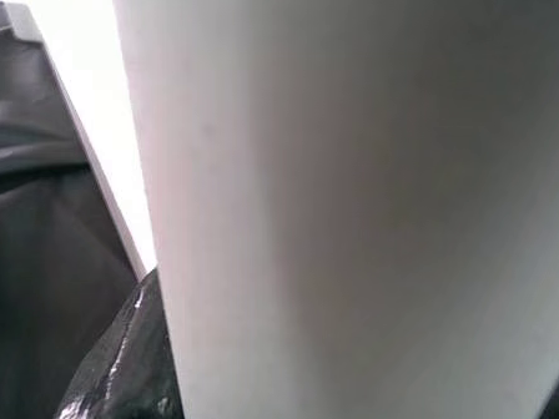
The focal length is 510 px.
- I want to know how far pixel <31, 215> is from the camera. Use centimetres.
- Its depth is about 25.4 cm.
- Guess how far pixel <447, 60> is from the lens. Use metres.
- That's 0.042 m.
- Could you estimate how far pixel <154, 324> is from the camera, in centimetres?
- Its depth is about 6.5 cm.
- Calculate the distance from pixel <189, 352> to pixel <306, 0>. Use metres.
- roughly 0.039 m
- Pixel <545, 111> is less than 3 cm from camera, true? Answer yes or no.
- No
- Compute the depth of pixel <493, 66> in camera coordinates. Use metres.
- The camera is 0.042 m from pixel <493, 66>.
